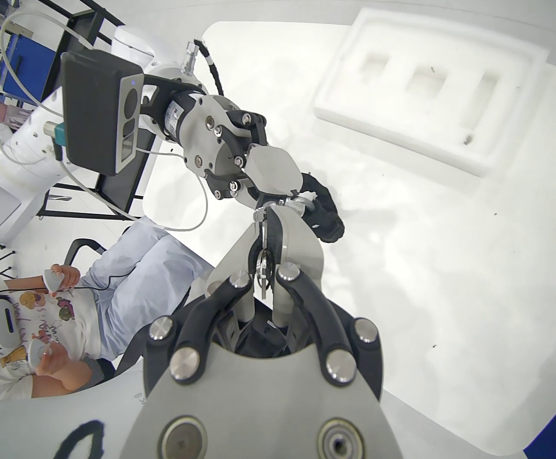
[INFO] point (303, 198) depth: 16.6 centimeters.
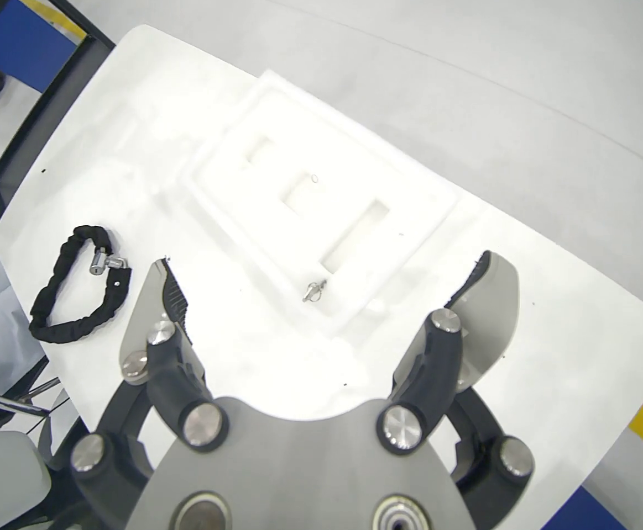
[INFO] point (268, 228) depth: 31.0 centimeters.
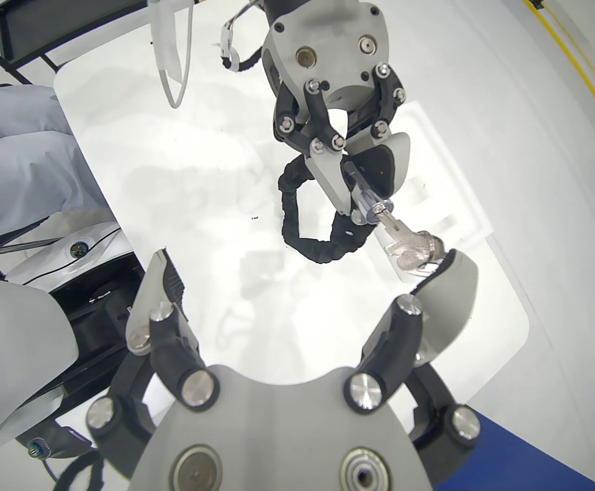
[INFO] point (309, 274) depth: 40.2 centimeters.
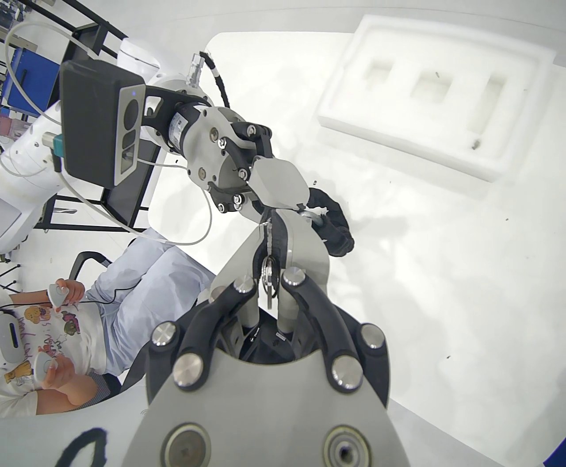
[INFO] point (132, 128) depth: 13.1 centimeters.
